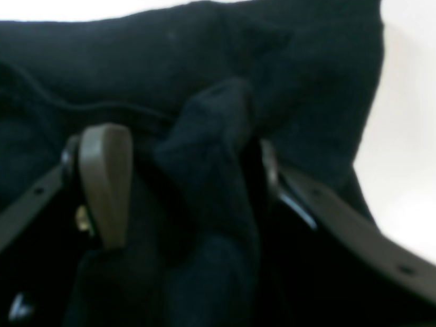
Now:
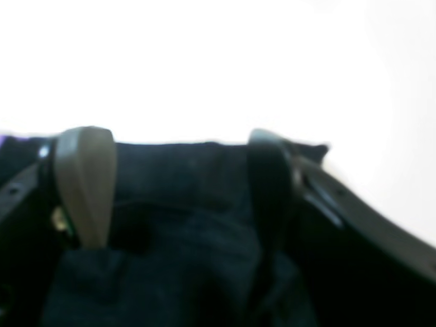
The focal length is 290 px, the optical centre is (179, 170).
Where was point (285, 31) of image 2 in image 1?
out of view
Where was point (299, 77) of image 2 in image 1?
out of view
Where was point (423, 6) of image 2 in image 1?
out of view
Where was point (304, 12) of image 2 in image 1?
out of view
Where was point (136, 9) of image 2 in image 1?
out of view
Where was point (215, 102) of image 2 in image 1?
out of view
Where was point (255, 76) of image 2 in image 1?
out of view
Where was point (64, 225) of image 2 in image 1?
on the gripper
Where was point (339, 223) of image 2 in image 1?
on the gripper
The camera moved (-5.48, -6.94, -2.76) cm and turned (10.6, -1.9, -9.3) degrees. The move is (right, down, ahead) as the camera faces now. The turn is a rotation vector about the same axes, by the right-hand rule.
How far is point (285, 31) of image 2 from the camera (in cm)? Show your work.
In image 1: out of view, so can't triangulate
Depth by eye: about 22.1 cm
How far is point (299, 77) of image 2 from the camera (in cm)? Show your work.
In image 1: out of view, so can't triangulate
Depth by eye: about 20.6 cm
